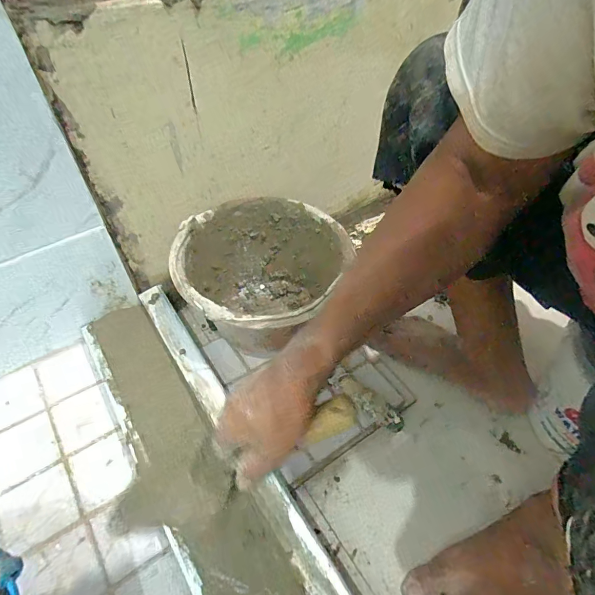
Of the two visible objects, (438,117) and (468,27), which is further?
(438,117)

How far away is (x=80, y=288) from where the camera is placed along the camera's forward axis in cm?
55.4

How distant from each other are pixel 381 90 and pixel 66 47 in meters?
0.476

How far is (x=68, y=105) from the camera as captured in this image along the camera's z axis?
42.0cm

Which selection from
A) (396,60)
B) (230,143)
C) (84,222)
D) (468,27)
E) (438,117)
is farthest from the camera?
(396,60)

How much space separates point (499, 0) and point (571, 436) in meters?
0.497

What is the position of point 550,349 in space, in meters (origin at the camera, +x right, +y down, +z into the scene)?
(0.465, 0.095, 0.717)

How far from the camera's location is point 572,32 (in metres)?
0.202

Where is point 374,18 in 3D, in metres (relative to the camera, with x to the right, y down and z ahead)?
(0.111, -0.403, 0.563)

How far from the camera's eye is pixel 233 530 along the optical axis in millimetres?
432

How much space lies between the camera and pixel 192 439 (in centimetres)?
48.0

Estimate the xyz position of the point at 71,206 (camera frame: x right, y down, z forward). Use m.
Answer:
(-0.274, -0.110, 0.473)

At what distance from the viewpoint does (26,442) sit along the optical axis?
1.683 ft

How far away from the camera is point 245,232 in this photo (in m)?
0.637

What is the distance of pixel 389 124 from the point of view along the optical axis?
0.469 metres

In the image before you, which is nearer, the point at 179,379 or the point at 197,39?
the point at 197,39

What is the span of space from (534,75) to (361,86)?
456 millimetres

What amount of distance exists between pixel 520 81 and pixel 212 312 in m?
0.362

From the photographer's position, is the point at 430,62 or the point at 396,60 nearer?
the point at 430,62

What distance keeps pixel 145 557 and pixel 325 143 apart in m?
0.646

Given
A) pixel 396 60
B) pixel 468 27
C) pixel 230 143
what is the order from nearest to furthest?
1. pixel 468 27
2. pixel 230 143
3. pixel 396 60

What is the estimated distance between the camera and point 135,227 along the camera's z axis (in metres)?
0.561

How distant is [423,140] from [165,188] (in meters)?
0.350
